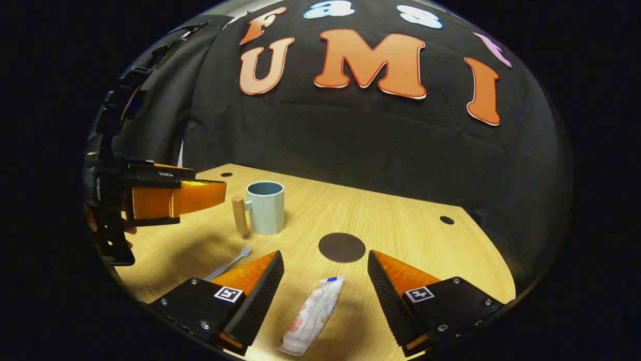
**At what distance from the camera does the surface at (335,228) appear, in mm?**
Approx. 336 mm.

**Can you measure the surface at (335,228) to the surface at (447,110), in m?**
Approx. 0.498 m.

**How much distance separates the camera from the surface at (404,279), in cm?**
Approx. 8.2 cm.

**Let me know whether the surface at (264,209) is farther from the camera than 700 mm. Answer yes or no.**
No.

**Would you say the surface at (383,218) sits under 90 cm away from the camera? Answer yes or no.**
Yes.

